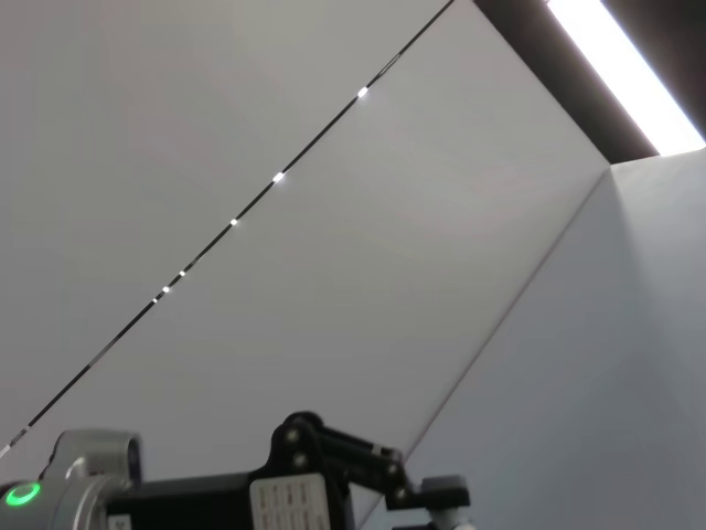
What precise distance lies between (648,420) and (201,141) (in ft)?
1.844

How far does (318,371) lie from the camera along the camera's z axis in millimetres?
810

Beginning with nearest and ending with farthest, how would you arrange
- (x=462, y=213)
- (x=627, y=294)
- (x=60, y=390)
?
(x=60, y=390) → (x=627, y=294) → (x=462, y=213)

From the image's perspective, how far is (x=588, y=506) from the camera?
61.3cm

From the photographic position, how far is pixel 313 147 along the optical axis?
84.8cm

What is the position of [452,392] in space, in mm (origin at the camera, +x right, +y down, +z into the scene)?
(122, 166, 879)

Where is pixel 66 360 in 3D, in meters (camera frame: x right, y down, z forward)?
(-0.303, 0.097, 0.696)

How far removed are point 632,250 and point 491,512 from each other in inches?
14.99

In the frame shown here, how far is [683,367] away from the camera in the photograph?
0.654m

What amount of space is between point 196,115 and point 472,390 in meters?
0.480

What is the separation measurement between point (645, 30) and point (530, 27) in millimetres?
500

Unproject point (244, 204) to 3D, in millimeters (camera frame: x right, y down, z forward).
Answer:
(-139, -74, 799)

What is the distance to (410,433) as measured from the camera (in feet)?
2.780

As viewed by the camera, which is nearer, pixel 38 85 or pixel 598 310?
pixel 38 85

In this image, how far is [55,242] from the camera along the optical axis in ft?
2.299

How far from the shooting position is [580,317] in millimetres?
823

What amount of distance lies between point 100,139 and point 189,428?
331 mm

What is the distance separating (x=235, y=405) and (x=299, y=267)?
0.591 feet

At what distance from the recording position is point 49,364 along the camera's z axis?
2.257ft

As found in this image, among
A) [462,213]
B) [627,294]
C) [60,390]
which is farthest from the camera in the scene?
[462,213]

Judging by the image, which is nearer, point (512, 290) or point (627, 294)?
point (627, 294)

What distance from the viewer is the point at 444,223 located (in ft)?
2.985

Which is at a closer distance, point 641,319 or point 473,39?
point 641,319
